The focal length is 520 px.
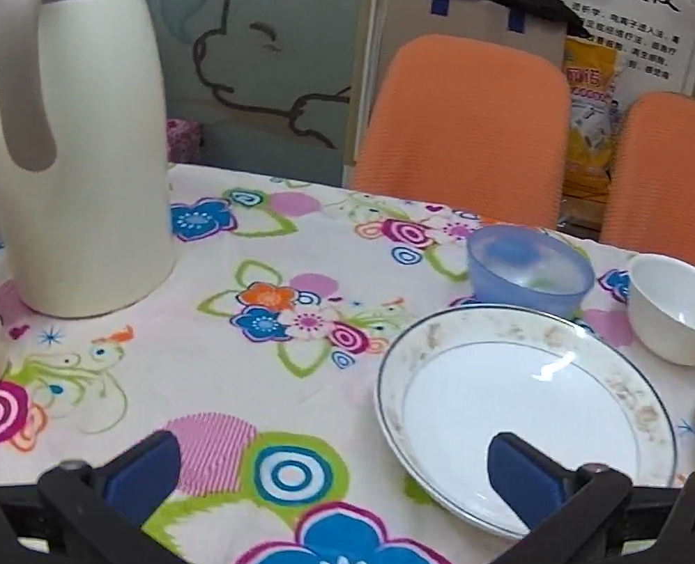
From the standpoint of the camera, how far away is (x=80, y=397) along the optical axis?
267 millimetres

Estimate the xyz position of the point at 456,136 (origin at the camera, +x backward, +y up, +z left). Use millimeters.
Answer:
(-903, 264, -197)

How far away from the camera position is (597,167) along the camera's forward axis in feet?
3.935

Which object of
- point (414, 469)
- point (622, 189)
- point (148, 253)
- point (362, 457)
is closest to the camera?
point (414, 469)

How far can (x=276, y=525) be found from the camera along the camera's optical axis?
21.9cm

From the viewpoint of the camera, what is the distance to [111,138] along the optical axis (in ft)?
0.923

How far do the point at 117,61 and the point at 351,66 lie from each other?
4.111ft

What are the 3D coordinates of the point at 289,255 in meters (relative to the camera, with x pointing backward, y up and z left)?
(-0.424, 0.022, 0.047)

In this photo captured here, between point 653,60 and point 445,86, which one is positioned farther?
point 653,60

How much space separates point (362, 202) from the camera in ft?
1.726

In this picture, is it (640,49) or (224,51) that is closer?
(640,49)

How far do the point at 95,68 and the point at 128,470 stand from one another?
0.240m

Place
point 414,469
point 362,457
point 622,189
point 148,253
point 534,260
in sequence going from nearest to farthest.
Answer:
point 414,469, point 362,457, point 148,253, point 534,260, point 622,189

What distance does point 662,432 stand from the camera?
252 mm

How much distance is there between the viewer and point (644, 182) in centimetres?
85.4

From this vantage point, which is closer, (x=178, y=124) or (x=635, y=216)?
(x=635, y=216)

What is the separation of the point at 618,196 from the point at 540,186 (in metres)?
0.166

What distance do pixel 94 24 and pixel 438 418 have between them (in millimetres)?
299

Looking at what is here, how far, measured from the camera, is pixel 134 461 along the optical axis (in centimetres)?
11.1

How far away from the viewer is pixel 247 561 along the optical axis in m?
0.201

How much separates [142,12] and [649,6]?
52.84 inches

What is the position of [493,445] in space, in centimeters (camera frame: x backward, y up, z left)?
(-13.8, -4.6, -4.1)

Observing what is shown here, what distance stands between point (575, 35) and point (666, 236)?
545mm
